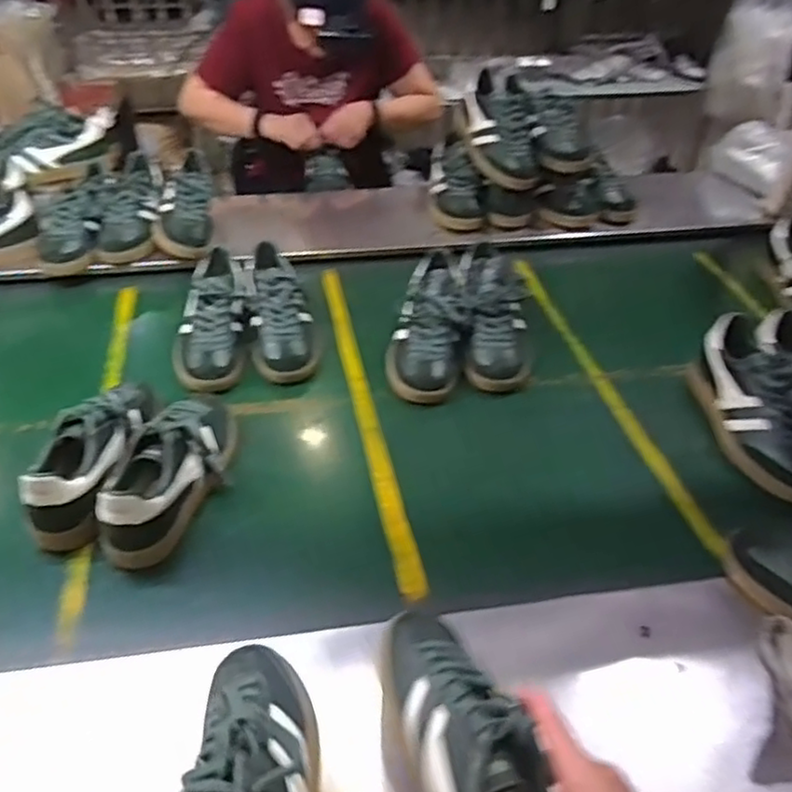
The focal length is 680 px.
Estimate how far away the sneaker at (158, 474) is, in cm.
78.1
